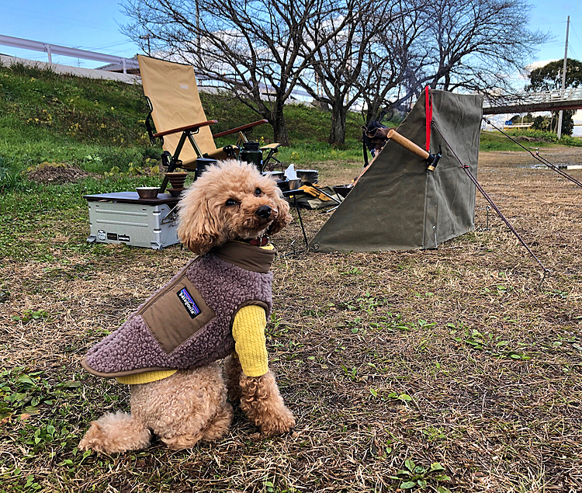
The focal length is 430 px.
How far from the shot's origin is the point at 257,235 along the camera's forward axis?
5.31 feet

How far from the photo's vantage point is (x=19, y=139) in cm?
956

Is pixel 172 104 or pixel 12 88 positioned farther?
pixel 12 88

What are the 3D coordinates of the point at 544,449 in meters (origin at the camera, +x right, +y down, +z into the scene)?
(0.94, 0.75, 1.61)

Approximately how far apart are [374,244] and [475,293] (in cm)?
132

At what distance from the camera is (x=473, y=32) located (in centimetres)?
2066

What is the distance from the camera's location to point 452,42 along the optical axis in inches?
816

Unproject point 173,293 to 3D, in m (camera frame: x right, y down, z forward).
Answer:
(-0.43, 0.17, 1.58)

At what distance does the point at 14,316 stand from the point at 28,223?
2.85 metres

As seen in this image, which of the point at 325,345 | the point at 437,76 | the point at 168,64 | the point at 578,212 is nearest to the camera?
the point at 325,345

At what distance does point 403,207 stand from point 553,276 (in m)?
1.40

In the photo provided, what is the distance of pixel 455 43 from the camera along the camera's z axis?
20891 millimetres

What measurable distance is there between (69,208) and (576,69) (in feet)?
149

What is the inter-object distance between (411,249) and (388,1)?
1333 centimetres

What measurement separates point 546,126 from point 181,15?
1390 inches

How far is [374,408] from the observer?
6.13ft

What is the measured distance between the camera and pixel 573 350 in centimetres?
231

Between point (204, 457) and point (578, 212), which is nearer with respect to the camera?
point (204, 457)

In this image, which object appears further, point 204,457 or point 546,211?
point 546,211

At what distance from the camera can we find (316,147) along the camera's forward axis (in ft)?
55.8

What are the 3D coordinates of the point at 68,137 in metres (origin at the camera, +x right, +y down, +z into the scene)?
(-5.61, -2.76, 10.90)

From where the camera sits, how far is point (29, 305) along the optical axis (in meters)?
2.91

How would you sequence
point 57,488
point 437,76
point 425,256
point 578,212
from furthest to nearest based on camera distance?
point 437,76
point 578,212
point 425,256
point 57,488
